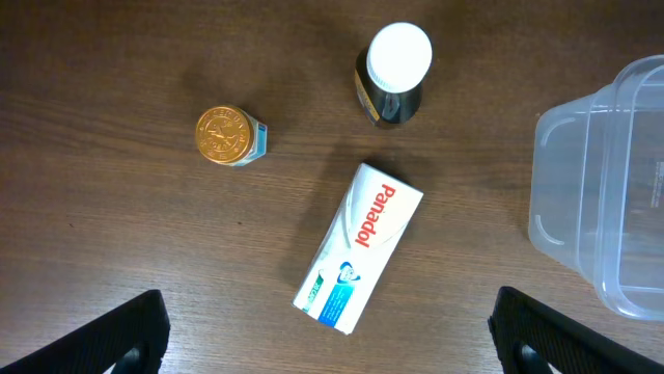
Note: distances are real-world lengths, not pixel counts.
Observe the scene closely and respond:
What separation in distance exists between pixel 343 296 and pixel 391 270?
51mm

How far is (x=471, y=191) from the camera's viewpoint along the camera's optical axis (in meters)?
0.270

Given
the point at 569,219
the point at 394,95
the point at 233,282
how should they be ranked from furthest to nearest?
1. the point at 233,282
2. the point at 569,219
3. the point at 394,95

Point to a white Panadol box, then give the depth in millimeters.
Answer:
(361, 247), 247 millimeters

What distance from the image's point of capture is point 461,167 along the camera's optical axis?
0.883 ft

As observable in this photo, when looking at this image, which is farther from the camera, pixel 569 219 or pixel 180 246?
pixel 180 246

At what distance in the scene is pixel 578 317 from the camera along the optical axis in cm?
27.2

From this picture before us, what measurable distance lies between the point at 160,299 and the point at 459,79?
255 millimetres

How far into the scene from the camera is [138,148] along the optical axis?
0.284 m

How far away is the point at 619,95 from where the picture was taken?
6.66 inches

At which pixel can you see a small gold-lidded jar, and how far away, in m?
(227, 136), 0.227 m

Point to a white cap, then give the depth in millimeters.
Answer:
(393, 75), 165 millimeters

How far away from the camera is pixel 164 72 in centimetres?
27.9

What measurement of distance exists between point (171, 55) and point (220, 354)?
0.258 meters

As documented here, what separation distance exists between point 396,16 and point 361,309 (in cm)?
22.8

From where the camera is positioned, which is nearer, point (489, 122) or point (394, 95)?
point (394, 95)

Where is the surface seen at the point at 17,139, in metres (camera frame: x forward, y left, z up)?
(0.290, 0.275, 0.042)

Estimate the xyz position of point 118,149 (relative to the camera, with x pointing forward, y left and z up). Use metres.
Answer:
(0.285, 0.183, 0.033)

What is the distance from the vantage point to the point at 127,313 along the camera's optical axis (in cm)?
7.8

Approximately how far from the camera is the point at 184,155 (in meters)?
0.282
